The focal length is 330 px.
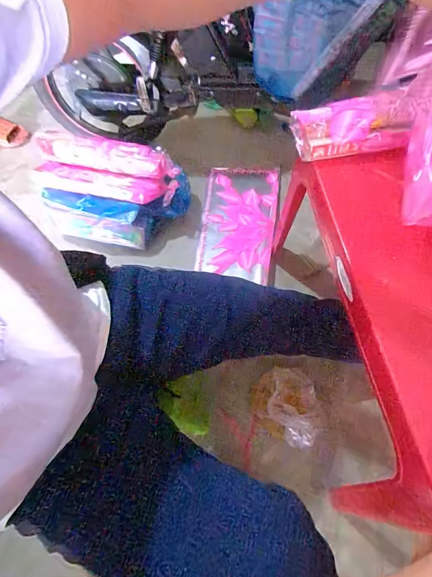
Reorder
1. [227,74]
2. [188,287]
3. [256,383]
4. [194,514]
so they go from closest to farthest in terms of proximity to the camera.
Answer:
1. [194,514]
2. [188,287]
3. [256,383]
4. [227,74]

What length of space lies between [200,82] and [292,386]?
915 mm

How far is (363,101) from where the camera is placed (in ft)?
1.694

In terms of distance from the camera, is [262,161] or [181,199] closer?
[181,199]

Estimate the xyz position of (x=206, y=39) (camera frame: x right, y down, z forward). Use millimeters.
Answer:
(-28, -707, 888)

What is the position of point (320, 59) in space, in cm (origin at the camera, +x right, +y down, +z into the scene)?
(28.1, -62.0, 83.4)

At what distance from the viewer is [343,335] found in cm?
68.8

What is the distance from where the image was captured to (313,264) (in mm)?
999

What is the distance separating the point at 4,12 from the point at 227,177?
100.2 centimetres

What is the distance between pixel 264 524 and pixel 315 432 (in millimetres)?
434

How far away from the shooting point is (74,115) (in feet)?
4.020

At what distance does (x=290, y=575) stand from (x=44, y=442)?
273mm

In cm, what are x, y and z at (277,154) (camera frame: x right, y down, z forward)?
(25.6, -56.2, 132.6)

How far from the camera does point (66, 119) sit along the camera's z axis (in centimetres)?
124.1

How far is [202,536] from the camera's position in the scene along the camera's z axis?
1.310 feet

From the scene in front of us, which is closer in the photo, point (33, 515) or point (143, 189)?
point (33, 515)

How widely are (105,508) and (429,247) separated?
646 mm

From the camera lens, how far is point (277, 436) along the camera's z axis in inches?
31.38

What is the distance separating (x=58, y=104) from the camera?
1.198 m

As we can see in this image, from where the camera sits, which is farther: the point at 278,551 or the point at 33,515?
the point at 33,515

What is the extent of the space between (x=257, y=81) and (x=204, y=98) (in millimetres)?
184

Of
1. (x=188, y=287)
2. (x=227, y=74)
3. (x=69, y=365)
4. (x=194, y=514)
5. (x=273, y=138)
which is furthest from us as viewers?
(x=273, y=138)

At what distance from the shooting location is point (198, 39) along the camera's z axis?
0.896 m
